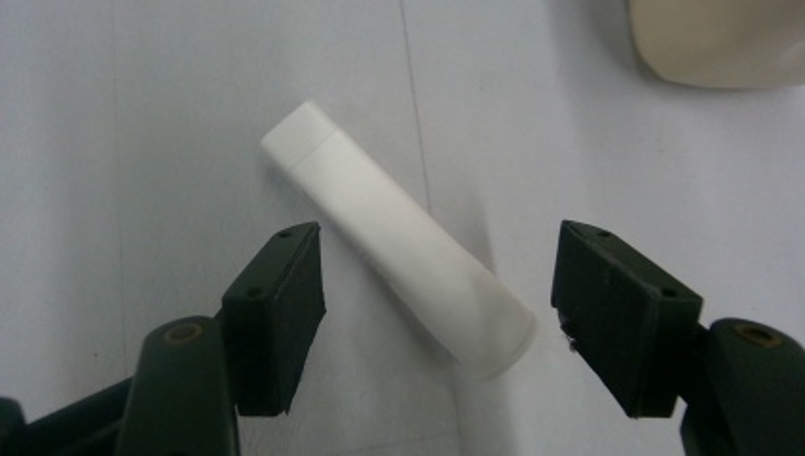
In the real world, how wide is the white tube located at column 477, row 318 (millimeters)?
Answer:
Approximately 20 mm
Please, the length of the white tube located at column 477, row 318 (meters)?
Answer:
Approximately 0.086 m
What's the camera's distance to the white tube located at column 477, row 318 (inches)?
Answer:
Approximately 4.2 in
